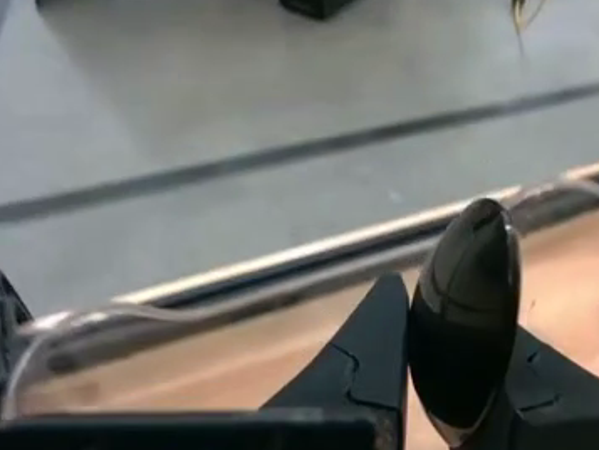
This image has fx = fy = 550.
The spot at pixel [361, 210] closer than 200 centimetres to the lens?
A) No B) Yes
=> B
